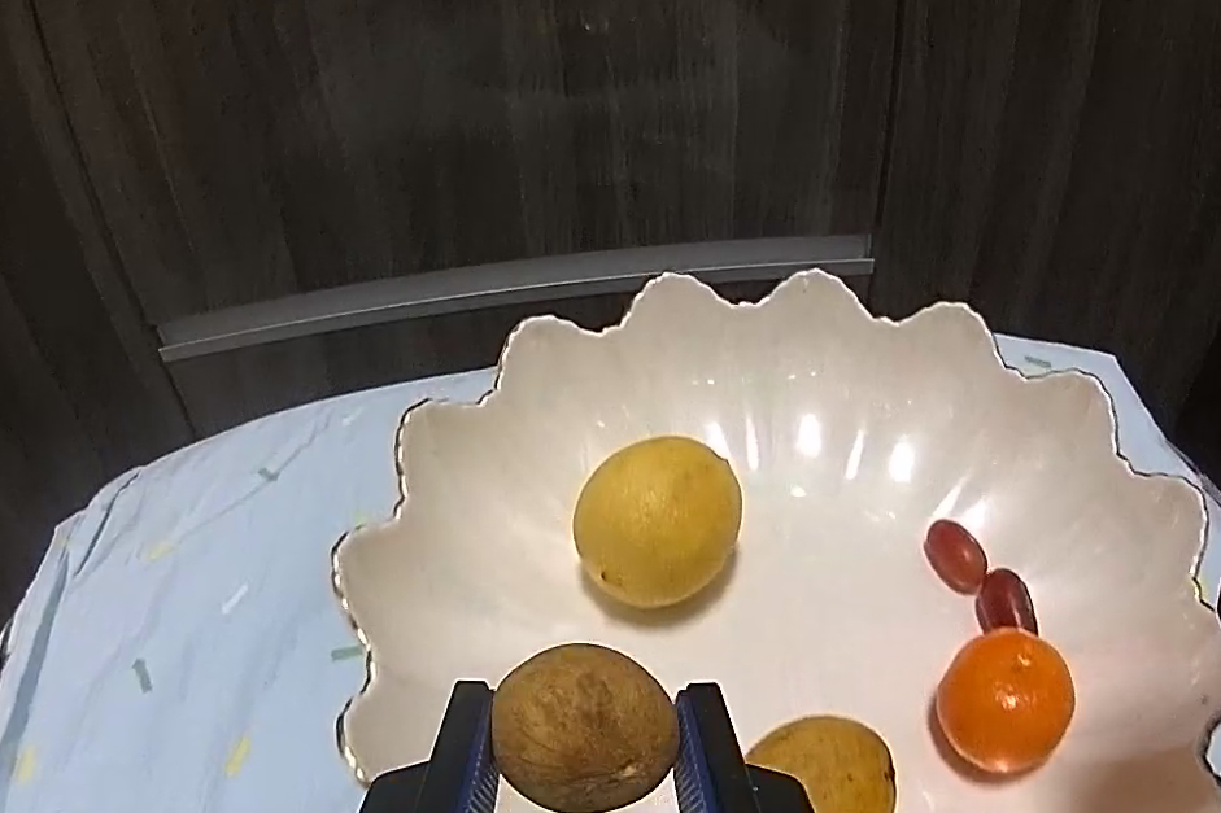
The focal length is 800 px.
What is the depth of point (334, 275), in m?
0.561
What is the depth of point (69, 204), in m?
0.476
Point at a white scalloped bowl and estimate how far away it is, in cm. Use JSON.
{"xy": [857, 427], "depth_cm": 31.3}
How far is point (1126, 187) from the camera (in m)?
0.542
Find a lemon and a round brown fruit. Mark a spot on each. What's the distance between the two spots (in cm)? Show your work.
Lemon: pixel (655, 515), depth ~ 25.0 cm
Round brown fruit: pixel (583, 725), depth ~ 10.6 cm
Gap across the image ~ 3.5 cm
Depth gap = 25.0 - 10.6 = 14.4 cm
Straight-line distance = sqrt(gap across the image**2 + depth gap**2) = sqrt(3.5**2 + 14.4**2) = 14.8 cm
